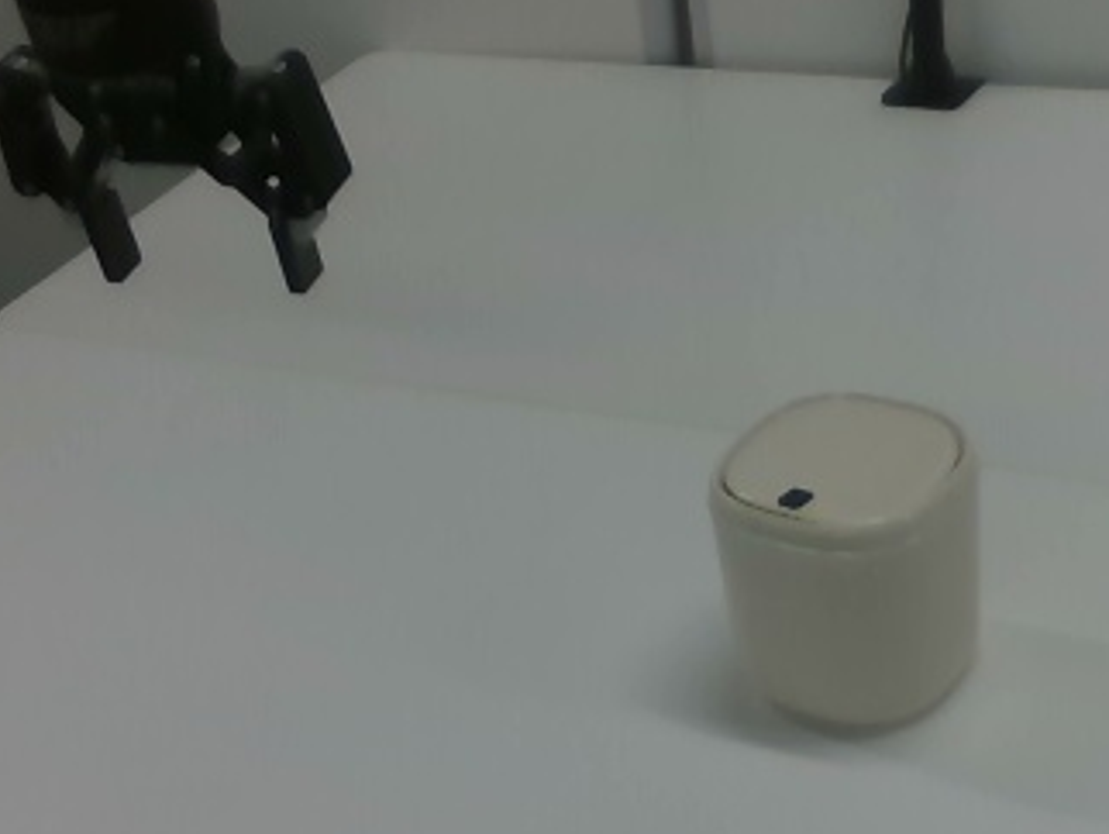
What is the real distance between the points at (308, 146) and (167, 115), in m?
0.058
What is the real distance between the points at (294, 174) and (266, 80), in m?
0.042
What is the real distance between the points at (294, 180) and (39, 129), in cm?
12.4
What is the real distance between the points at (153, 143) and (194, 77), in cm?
4.3
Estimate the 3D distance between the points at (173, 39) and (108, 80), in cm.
3.0
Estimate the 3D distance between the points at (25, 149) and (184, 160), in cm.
7.6
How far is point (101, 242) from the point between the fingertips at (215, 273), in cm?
5.0
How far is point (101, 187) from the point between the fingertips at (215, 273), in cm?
6.1
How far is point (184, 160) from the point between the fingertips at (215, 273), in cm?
6.7
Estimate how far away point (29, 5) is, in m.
0.802
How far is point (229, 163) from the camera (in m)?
0.848
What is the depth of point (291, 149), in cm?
83.8
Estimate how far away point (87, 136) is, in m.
0.862
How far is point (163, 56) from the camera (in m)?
0.814
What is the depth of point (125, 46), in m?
0.805
